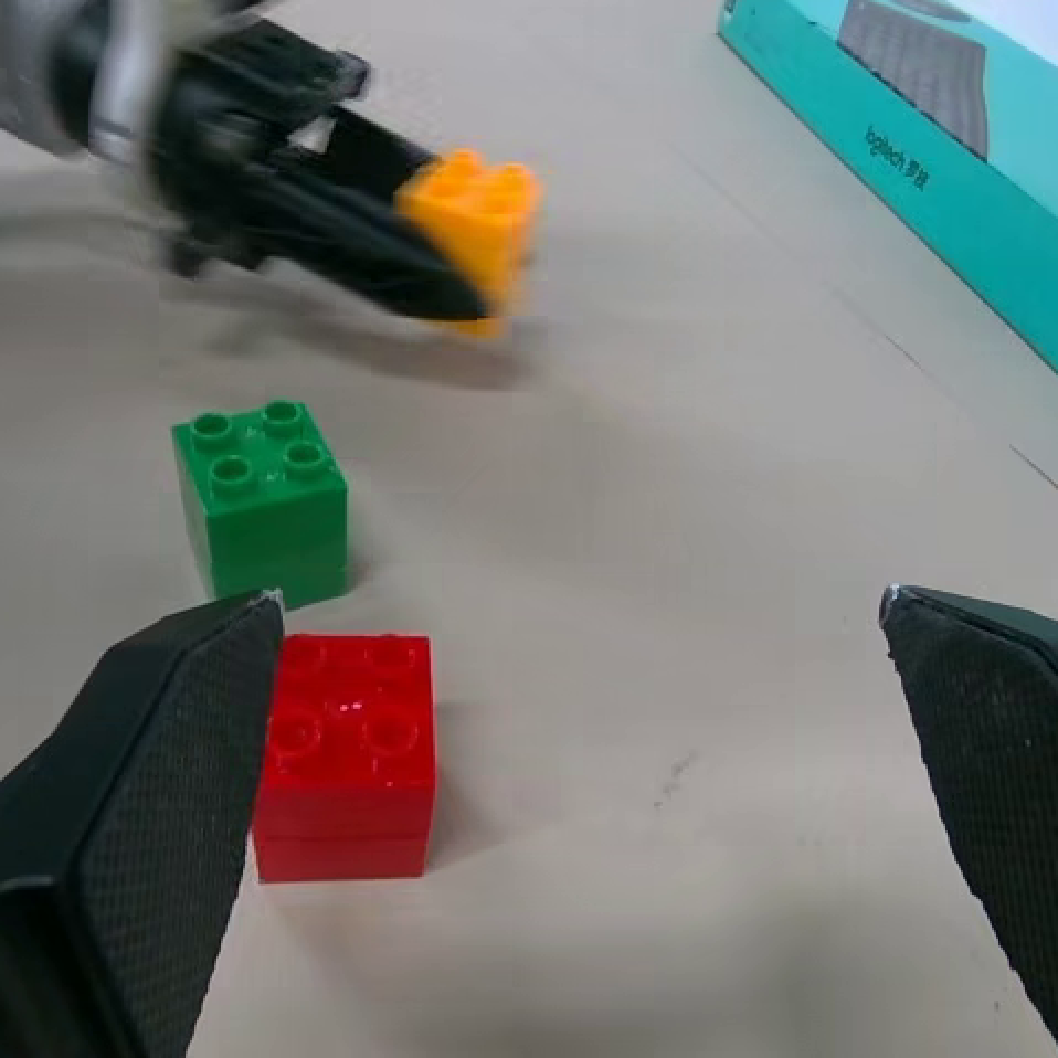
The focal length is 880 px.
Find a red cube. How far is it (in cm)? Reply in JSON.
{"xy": [347, 769], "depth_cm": 14.1}
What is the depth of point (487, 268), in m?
0.243
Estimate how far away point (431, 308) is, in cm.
24.4
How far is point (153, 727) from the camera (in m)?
0.066
